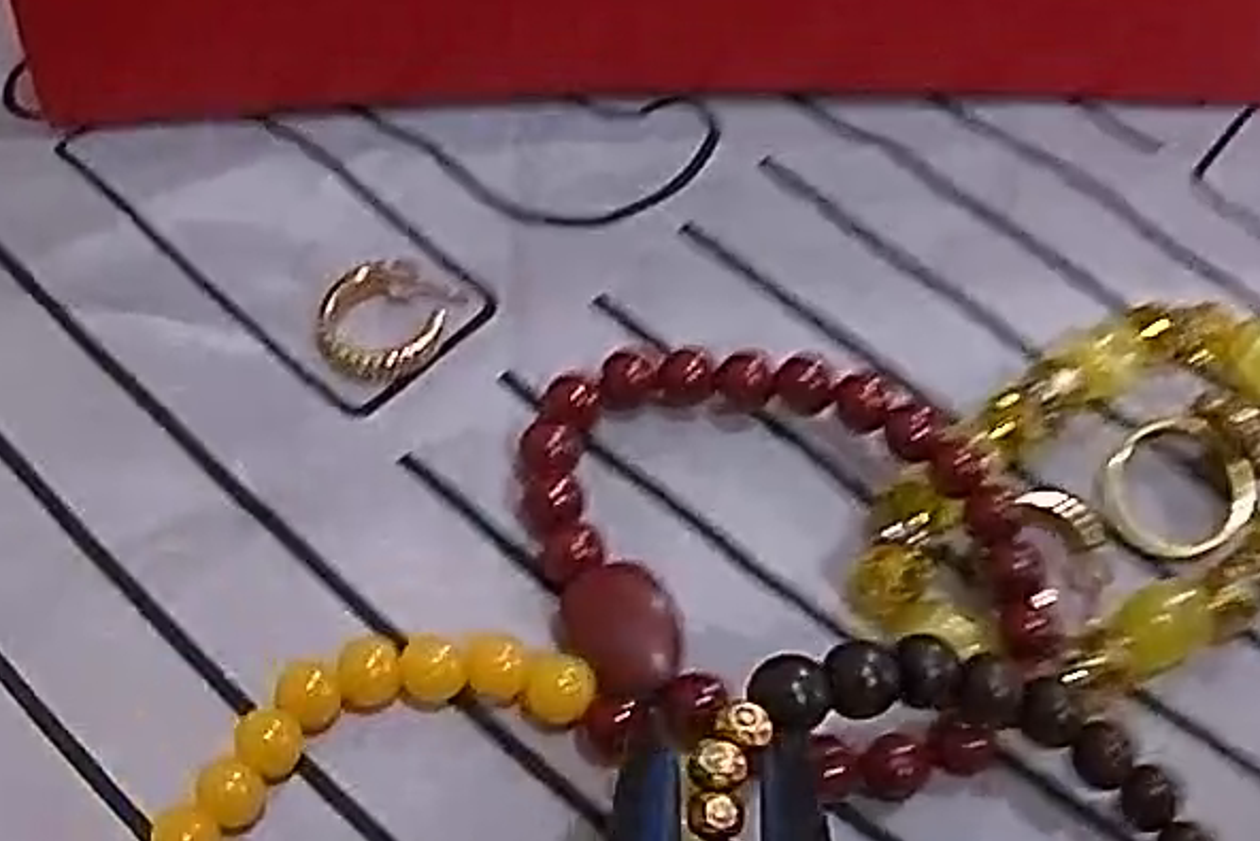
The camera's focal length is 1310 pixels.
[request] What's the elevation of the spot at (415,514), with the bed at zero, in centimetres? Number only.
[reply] 0.0
